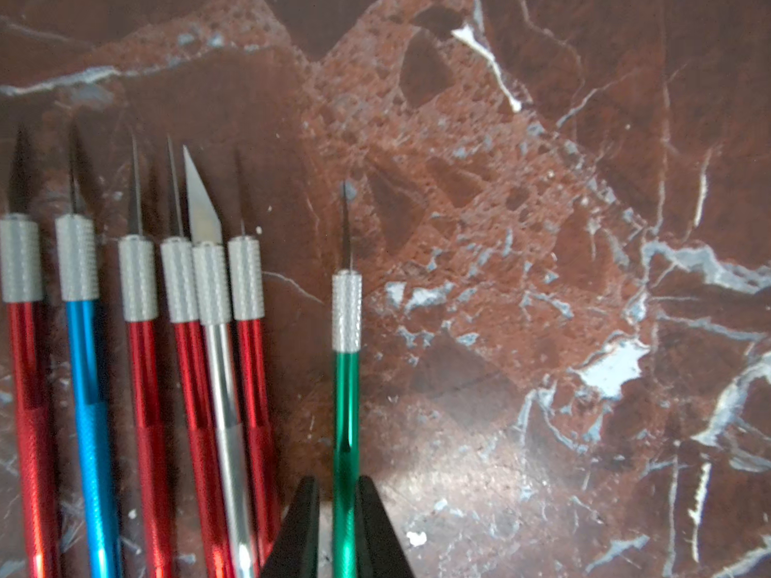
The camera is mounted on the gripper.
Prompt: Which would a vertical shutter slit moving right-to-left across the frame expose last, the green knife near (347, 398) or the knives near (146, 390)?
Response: The knives.

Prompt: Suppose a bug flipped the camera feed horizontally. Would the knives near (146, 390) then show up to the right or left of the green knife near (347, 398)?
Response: Right.

